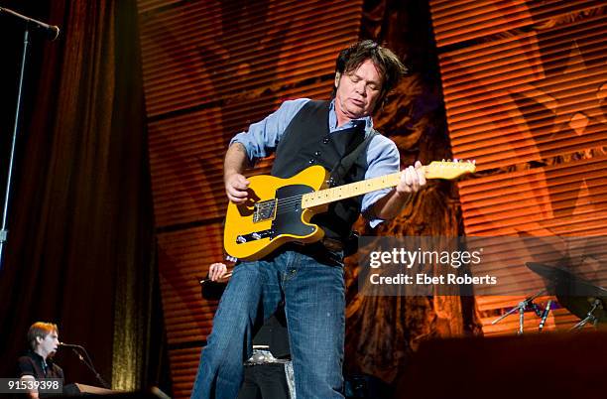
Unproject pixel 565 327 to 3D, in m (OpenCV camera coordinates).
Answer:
(1.62, 0.79, 4.26)

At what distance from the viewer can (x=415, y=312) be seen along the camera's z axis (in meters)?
4.79

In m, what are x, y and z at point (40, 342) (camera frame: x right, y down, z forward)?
(-1.91, 1.04, 5.00)

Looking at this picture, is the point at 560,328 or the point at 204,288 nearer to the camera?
the point at 204,288

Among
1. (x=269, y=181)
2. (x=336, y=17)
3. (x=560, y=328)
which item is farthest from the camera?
(x=336, y=17)

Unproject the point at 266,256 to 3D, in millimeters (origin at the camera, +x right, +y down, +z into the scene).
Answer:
(-151, 231, 2797)

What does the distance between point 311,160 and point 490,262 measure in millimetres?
2135

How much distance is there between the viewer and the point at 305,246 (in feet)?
9.00

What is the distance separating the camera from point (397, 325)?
4820mm

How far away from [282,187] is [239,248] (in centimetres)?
32

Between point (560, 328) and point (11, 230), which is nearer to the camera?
point (560, 328)

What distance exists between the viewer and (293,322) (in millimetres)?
2633

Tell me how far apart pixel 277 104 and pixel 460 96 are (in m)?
1.44

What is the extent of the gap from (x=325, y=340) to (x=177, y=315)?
323cm

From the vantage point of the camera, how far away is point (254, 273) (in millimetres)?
2723

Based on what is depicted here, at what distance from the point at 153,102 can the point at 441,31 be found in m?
2.51

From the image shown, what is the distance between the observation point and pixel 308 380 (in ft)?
8.30

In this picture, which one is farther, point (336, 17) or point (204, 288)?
point (336, 17)

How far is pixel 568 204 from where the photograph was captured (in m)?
4.44

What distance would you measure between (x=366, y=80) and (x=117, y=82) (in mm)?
3646

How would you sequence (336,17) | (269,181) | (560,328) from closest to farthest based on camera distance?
1. (269,181)
2. (560,328)
3. (336,17)

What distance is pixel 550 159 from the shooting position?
14.9 feet

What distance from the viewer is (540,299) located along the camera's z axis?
14.4 feet
